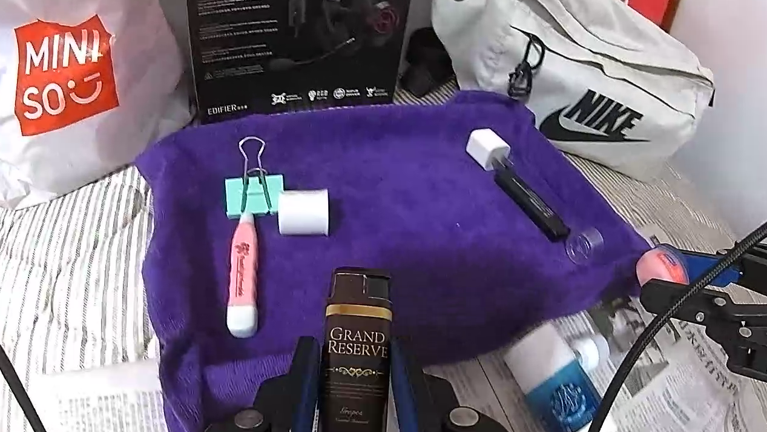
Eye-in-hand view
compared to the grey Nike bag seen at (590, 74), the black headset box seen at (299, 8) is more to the left in this shot.
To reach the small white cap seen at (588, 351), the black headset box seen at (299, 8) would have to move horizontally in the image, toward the right.
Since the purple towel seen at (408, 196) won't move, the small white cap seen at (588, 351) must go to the left in the image to meet it.
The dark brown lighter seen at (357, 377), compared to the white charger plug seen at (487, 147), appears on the left side in the image.
